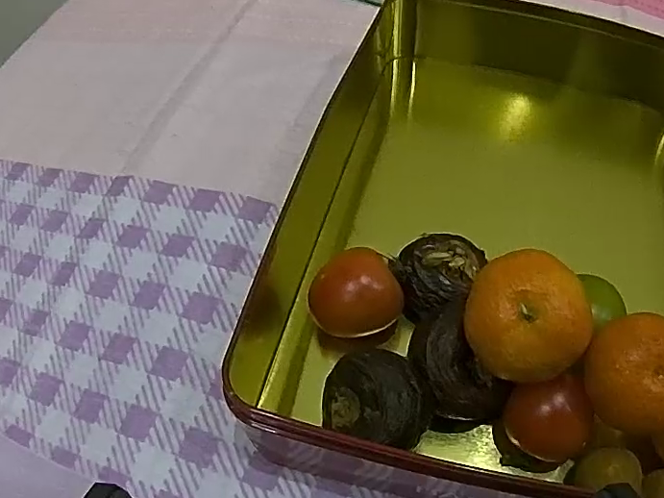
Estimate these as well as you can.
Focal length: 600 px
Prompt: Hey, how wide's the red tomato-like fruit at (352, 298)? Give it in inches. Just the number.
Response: 1.3

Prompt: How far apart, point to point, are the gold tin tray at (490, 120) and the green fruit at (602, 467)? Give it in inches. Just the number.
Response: 7.2

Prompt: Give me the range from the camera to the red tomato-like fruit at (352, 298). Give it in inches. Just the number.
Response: 8.3

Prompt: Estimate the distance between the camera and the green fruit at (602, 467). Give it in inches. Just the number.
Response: 7.1

